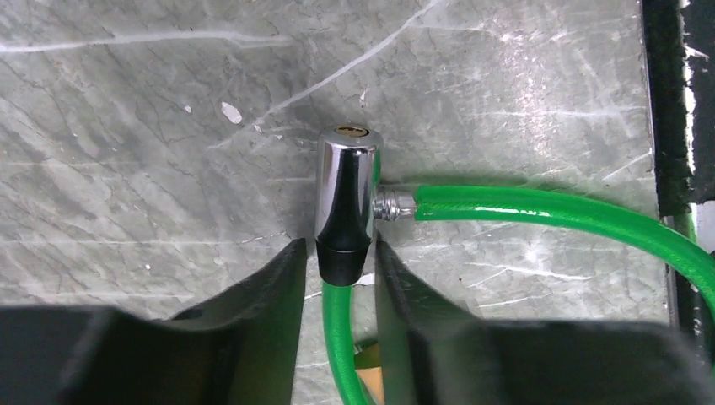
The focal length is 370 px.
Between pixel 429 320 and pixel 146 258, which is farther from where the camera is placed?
pixel 146 258

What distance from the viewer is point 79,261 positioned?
15.8 centimetres

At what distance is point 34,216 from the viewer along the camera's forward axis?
0.149 metres

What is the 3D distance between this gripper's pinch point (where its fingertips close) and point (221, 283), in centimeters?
5.9

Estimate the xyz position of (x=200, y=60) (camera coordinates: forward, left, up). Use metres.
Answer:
(0.121, 0.052, 0.048)

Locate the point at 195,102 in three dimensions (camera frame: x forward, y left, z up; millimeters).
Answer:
(127, 57, 36)

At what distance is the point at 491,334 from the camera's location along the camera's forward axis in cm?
3.3

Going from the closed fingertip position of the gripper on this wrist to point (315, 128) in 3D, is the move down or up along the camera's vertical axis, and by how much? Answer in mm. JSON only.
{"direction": "up", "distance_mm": 45}

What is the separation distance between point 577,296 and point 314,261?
0.118m

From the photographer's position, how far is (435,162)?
0.136 metres

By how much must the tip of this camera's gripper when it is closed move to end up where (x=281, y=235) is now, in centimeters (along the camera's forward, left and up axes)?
(0.1, 2.5, 0.5)

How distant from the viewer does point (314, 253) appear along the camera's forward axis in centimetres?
15.5

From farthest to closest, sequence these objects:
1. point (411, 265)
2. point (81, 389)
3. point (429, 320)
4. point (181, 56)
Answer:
1. point (411, 265)
2. point (181, 56)
3. point (429, 320)
4. point (81, 389)

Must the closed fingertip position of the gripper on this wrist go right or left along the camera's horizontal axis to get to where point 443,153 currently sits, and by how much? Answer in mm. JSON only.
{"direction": "right", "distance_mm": 38}

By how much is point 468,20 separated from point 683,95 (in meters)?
0.079

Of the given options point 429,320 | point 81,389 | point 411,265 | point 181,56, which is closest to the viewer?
point 81,389

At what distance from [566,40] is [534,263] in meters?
0.088

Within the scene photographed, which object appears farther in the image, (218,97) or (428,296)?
(218,97)

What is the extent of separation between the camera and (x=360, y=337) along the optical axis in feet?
0.572

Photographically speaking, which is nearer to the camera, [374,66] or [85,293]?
[374,66]

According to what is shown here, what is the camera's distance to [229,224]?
0.149 meters

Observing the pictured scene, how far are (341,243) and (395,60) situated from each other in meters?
0.064

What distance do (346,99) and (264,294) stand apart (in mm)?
72

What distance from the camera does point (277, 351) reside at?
8.4 cm

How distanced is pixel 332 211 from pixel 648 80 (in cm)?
11.5

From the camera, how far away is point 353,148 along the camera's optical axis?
4.34 inches

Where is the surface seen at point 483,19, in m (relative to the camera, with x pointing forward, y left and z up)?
(0.114, -0.040, 0.058)
